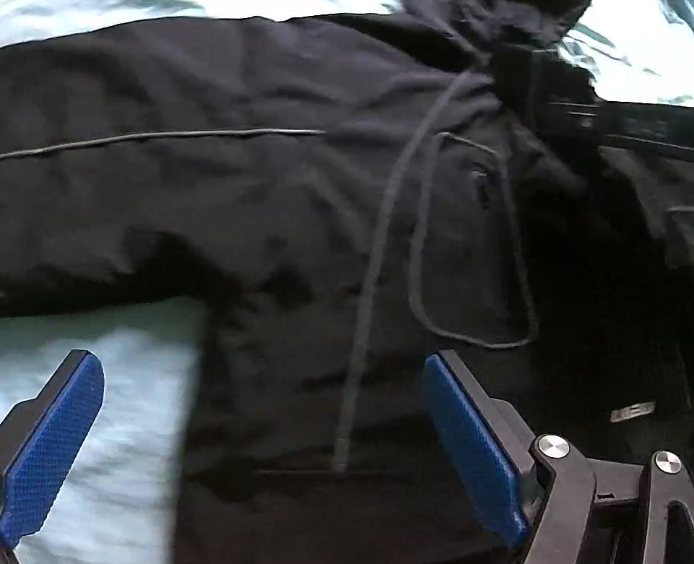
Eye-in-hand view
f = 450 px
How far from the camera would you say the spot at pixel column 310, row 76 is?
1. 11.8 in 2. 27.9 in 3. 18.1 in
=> 1. 11.8 in
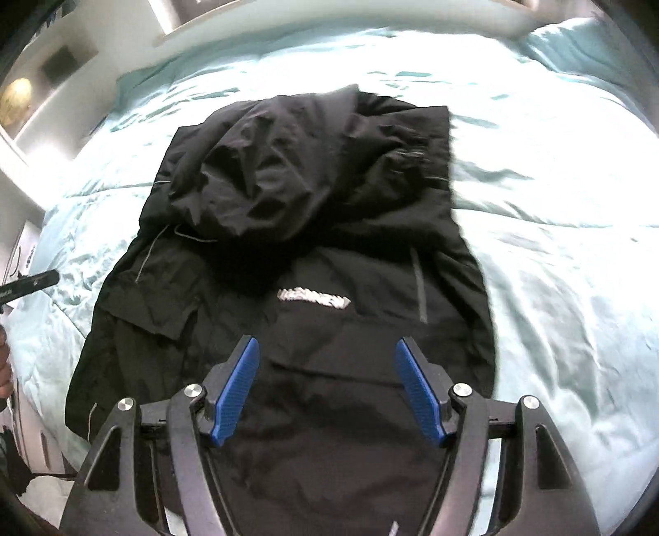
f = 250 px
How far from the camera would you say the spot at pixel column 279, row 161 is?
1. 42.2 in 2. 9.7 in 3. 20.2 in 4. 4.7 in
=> 2. 9.7 in
